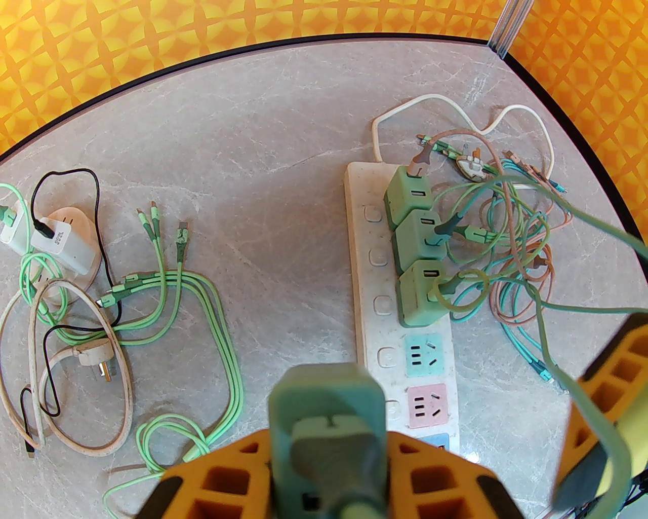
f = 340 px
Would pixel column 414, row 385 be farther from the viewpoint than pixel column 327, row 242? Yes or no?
No
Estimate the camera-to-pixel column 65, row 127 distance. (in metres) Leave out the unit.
0.351
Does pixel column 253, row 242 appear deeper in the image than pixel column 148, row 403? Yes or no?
Yes
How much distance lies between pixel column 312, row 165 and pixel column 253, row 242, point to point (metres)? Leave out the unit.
0.105
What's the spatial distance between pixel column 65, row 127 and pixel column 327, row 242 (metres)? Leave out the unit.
0.431
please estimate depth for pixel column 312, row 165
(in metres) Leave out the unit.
0.347
